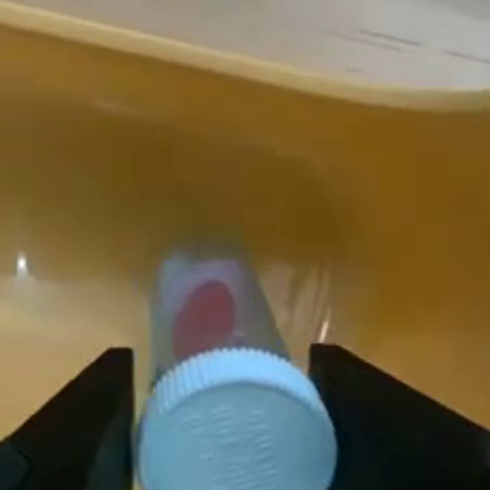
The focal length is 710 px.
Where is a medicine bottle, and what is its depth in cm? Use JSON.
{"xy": [225, 417], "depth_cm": 9.0}
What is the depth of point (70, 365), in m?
0.161
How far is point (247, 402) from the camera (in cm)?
8.9
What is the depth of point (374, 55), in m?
0.148
